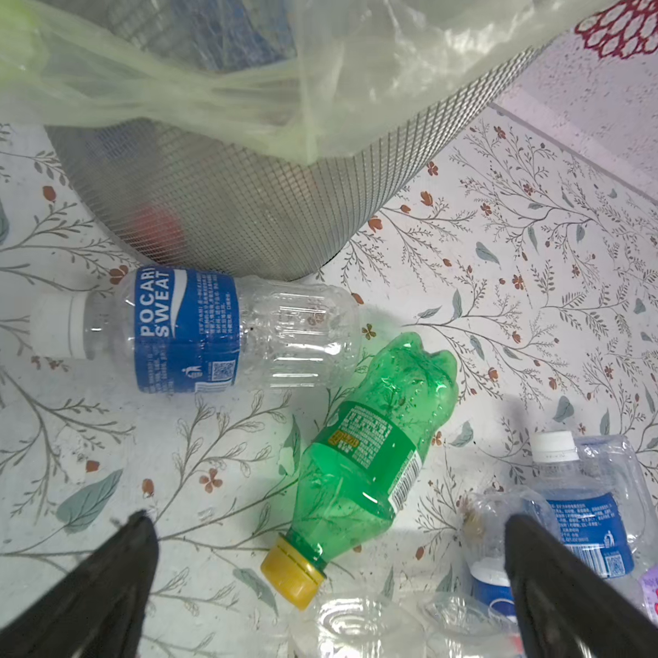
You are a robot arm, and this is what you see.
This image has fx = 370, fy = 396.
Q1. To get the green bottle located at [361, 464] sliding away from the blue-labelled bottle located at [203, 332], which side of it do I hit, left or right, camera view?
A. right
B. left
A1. B.

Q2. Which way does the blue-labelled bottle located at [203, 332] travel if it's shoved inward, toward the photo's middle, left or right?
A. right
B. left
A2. A.

